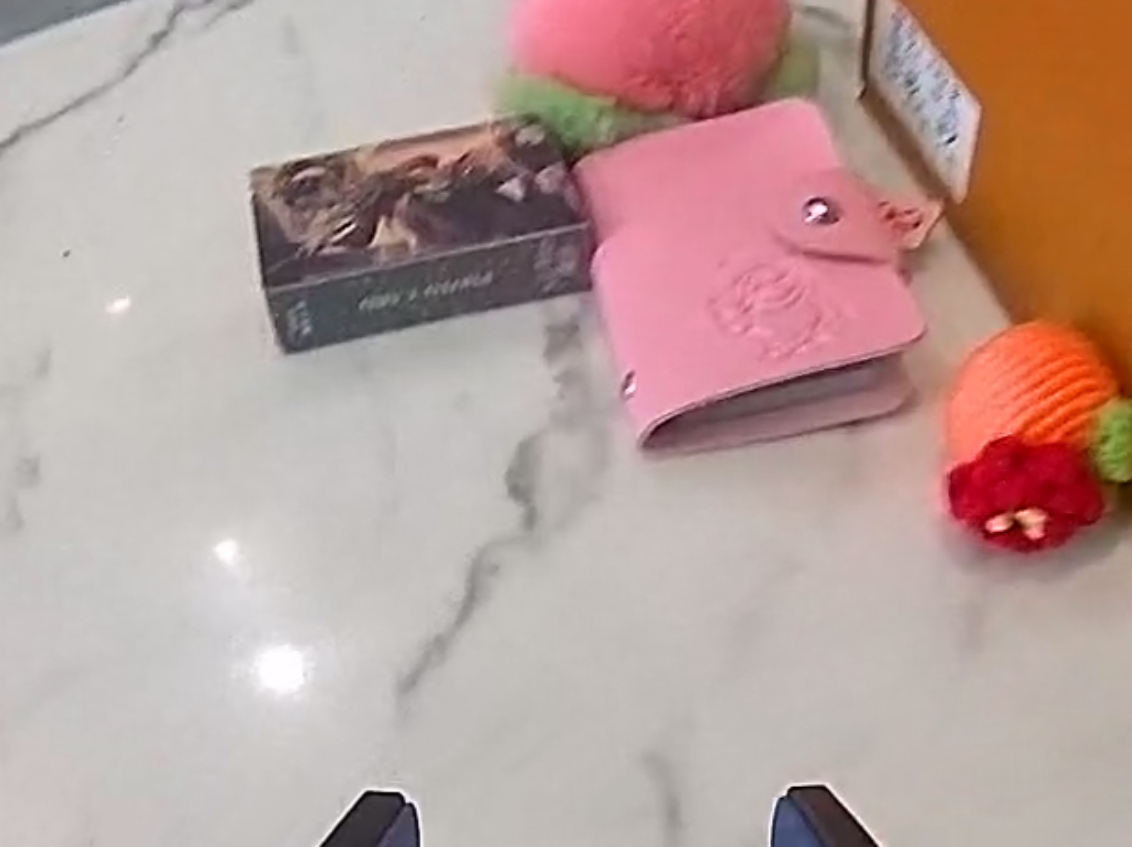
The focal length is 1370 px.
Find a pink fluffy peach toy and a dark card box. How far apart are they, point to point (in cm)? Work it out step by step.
Pink fluffy peach toy: at (654, 17), depth ≈ 36.6 cm
Dark card box: at (424, 237), depth ≈ 35.5 cm
Gap across the image ≈ 9.0 cm
Depth gap = 36.6 - 35.5 = 1.1 cm
Distance = sqrt(gap across the image^2 + depth gap^2) = sqrt(9.0^2 + 1.1^2) = 9.1 cm
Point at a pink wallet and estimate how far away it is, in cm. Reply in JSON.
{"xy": [754, 274], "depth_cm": 34.5}
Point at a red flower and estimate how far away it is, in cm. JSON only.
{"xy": [1039, 466], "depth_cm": 29.4}
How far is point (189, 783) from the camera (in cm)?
28.1
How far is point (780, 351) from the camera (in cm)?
32.8
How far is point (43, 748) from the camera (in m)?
0.286
